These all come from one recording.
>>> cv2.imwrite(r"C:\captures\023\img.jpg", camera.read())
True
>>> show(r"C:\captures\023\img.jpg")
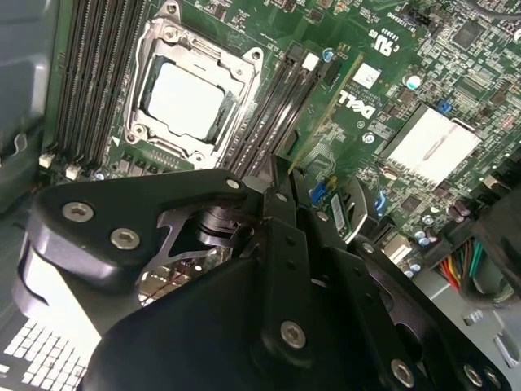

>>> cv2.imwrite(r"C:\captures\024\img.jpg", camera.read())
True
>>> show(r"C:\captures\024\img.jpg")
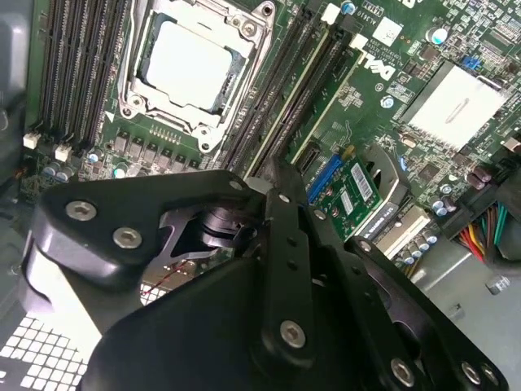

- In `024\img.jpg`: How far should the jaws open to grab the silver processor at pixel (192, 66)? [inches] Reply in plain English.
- Somewhere near 1.7 in.
